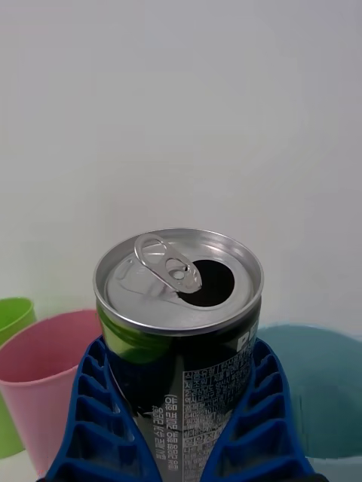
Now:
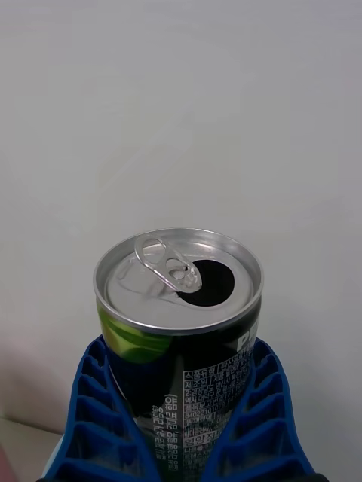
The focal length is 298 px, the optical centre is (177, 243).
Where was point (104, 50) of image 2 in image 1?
[235, 97]
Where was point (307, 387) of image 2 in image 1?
out of view
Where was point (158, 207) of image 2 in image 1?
[270, 204]
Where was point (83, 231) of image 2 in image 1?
[209, 225]
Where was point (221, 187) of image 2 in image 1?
[320, 186]
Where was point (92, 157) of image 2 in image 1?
[221, 170]
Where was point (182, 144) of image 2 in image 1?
[290, 157]
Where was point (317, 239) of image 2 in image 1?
out of view
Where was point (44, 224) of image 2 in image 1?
[178, 221]
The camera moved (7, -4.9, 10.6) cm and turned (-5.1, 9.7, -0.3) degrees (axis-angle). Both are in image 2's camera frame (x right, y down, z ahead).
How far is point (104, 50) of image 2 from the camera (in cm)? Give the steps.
Same point in image 1: (235, 97)
Lens distortion: too large to triangulate
Depth by eye ≈ 23.6 cm
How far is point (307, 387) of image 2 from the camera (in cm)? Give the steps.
Same point in image 1: out of view, so can't triangulate
Depth by eye ≈ 31.0 cm
